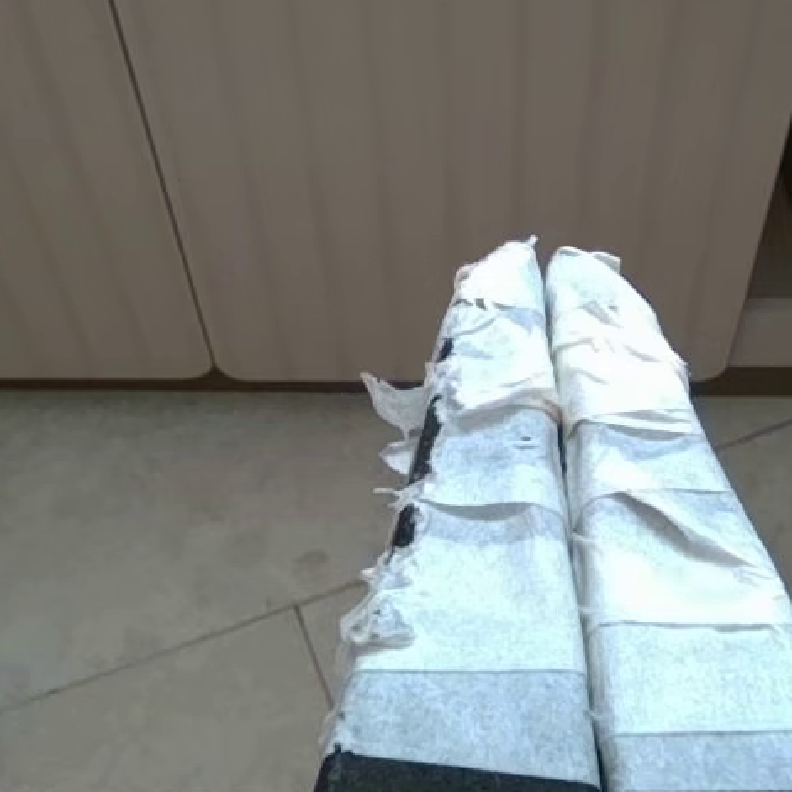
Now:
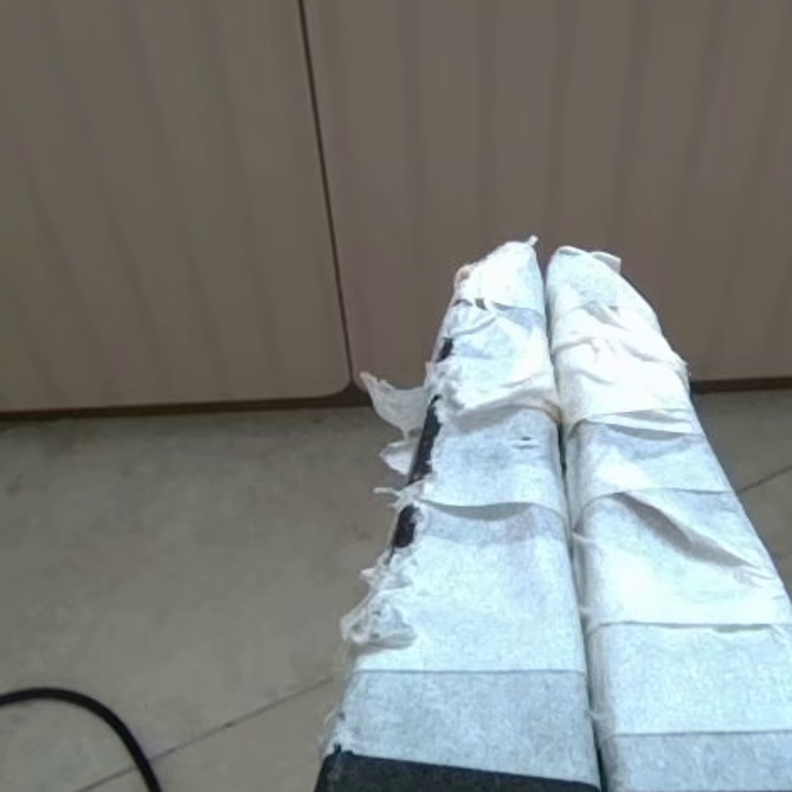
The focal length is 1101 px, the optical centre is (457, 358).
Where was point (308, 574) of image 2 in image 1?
[156, 551]
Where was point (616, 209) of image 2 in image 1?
[450, 206]
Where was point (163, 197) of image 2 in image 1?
[5, 176]
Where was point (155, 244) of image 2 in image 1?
[4, 221]
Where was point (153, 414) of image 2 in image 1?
[35, 389]
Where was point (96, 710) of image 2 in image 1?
out of view
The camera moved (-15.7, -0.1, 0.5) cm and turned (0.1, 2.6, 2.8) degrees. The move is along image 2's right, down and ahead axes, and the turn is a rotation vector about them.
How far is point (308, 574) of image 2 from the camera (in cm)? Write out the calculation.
In image 1: (156, 551)
Lens distortion: small
Corrected for the turn = (156, 551) rotated by (-0.1, -2.6, -2.8) degrees = (112, 571)
Shift in x = 112 - 308 = -196 px
Pixels from centre = 112 - 457 = -345 px
Depth = (focal length * move right - pixels from centre * move ahead) / shift = (1101 * (-15.7) - (-345) * 0.5) / (-196) = (-17285.7 - (-172.5)) / (-196) = -17113.2 / (-196) = 87.3 cm
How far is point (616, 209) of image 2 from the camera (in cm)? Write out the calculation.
In image 1: (450, 206)
Lens distortion: small
Corrected for the turn = (450, 206) rotated by (-0.1, -2.6, -2.8) degrees = (393, 209)
Shift in x = 393 - 616 = -223 px
Pixels from centre = 393 - 457 = -64 px
Depth = (focal length * move right - pixels from centre * move ahead) / shift = (1101 * (-15.7) - (-64) * 0.5) / (-223) = (-17285.7 - (-32)) / (-223) = -17253.7 / (-223) = 77.4 cm
